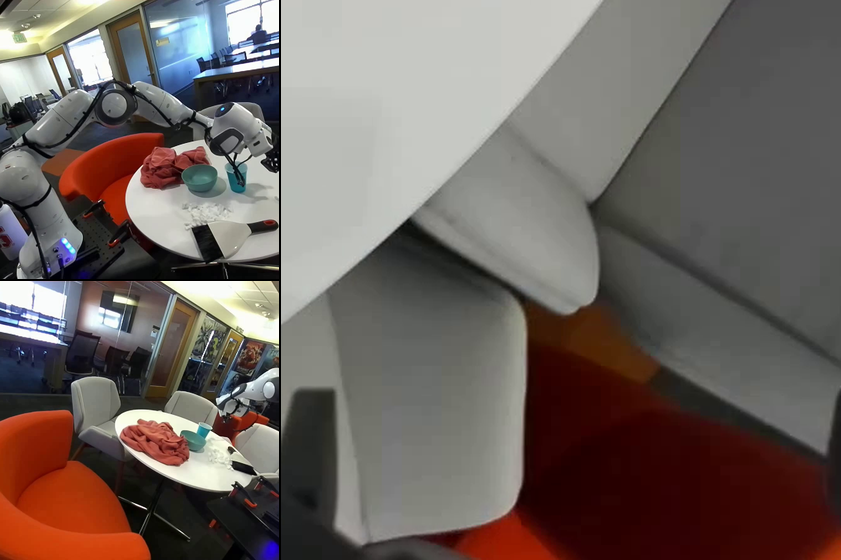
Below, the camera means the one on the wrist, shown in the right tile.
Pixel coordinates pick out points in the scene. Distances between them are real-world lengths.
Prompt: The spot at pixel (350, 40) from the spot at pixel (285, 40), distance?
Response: 26mm

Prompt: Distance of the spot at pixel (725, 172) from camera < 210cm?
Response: yes

